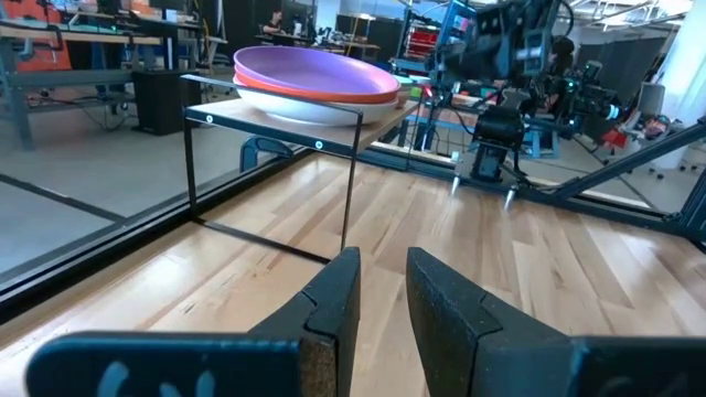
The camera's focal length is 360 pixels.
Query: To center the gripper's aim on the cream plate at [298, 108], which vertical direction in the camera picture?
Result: up
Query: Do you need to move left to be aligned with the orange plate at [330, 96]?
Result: yep
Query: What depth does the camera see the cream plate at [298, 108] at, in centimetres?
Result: 34.4 cm
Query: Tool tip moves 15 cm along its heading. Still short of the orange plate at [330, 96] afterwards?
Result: yep
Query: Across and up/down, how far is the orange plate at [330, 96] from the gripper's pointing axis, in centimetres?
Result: left 3.6 cm, up 3.2 cm
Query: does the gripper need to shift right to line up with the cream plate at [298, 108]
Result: nope
